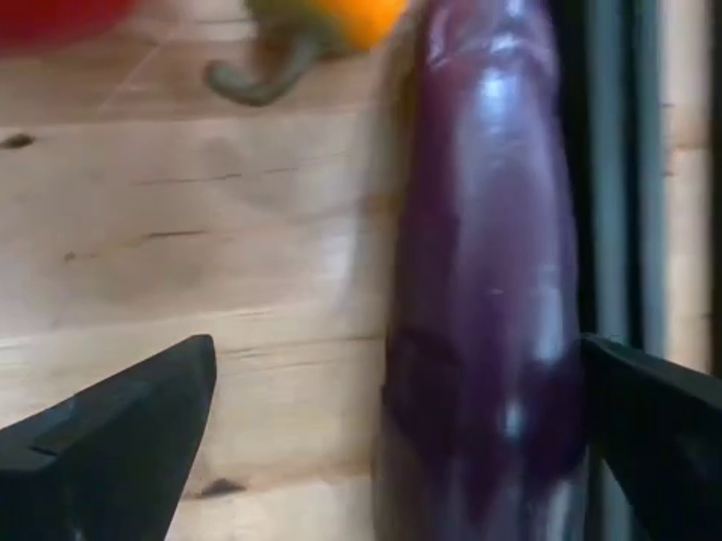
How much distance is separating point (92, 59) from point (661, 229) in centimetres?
13.4

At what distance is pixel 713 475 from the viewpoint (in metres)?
0.071

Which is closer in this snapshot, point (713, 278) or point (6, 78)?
point (6, 78)

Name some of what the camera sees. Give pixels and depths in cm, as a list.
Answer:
- orange pepper (315,27): 9.3 cm

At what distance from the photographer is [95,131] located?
0.103 m

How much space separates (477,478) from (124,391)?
0.064m

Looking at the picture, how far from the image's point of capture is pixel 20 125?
0.099m

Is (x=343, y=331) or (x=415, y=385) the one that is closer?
(x=415, y=385)

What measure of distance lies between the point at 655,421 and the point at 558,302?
1.02 inches

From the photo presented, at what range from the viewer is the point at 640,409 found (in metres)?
0.085

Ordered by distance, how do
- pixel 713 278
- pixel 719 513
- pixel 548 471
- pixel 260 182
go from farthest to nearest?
pixel 713 278
pixel 260 182
pixel 548 471
pixel 719 513

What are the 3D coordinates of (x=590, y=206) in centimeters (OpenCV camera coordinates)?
(5.3, -1.5, 11.3)

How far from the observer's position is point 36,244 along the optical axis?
0.335 ft

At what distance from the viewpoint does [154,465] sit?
0.080 m

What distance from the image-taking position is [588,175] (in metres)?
0.113

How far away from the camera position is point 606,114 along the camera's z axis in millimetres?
111

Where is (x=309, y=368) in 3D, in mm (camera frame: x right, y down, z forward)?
(-13, 24, 119)

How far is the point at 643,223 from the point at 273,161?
0.088m
